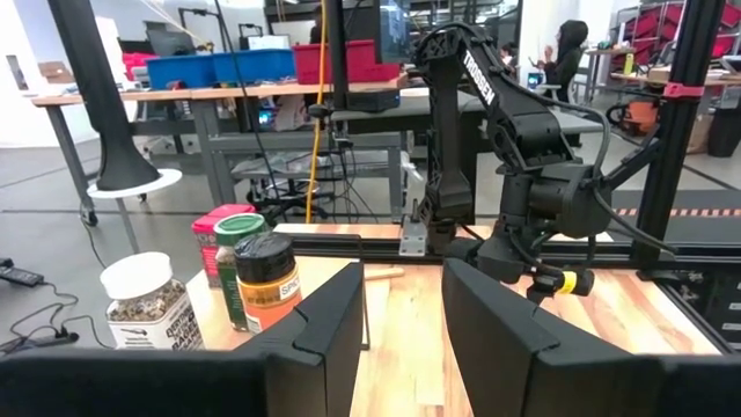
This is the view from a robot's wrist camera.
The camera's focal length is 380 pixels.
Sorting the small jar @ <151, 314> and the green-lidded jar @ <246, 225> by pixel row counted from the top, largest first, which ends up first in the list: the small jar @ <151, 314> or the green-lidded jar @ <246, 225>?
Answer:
the small jar
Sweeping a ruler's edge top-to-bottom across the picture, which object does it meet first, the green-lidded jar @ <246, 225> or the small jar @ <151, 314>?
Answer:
the green-lidded jar
